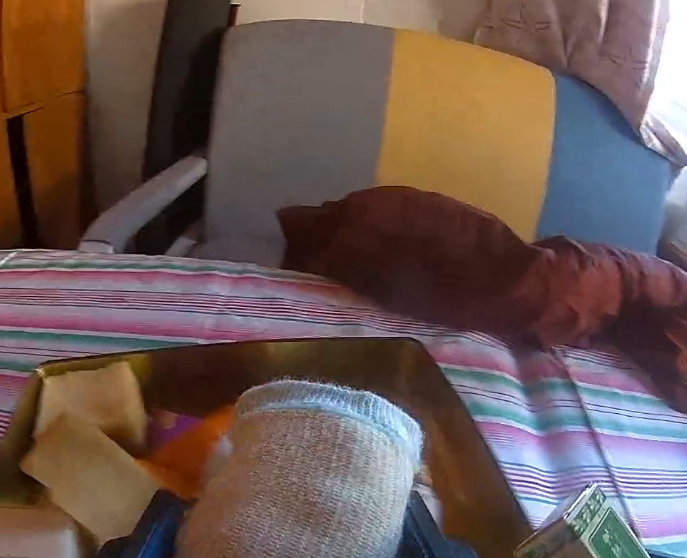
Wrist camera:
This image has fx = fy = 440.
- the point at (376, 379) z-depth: 32.5 cm.
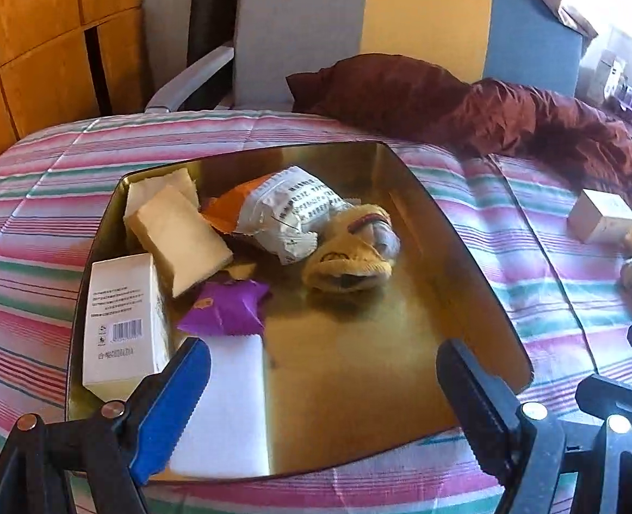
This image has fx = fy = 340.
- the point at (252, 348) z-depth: 20.9 cm.
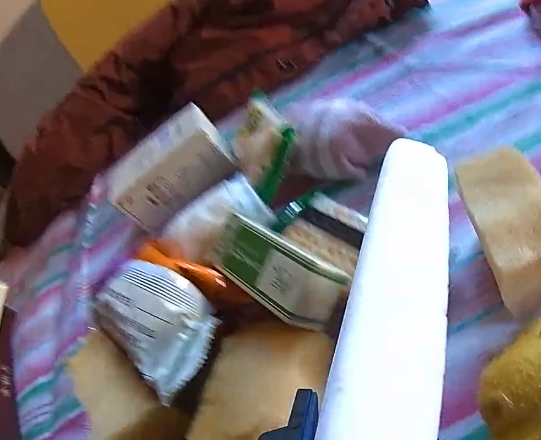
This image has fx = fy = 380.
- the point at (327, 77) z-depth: 35.2 cm.
